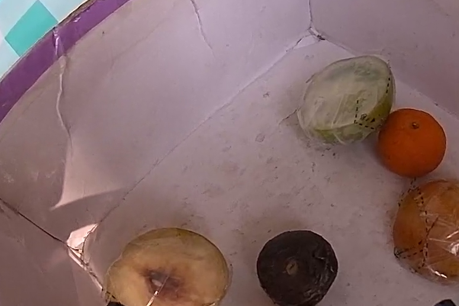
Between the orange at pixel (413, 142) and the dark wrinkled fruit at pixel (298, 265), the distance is 9 cm.
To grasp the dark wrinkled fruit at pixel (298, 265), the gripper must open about 4 cm.
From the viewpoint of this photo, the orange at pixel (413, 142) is 19 cm away.
